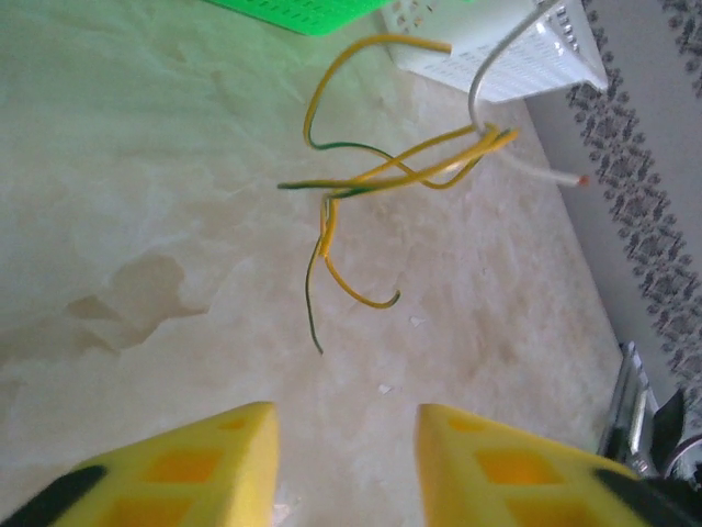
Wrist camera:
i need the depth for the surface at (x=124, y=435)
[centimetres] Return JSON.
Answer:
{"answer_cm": 13.1}
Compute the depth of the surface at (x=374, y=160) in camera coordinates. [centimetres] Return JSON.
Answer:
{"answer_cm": 27.3}
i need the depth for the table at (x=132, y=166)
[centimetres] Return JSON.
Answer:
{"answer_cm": 15.6}
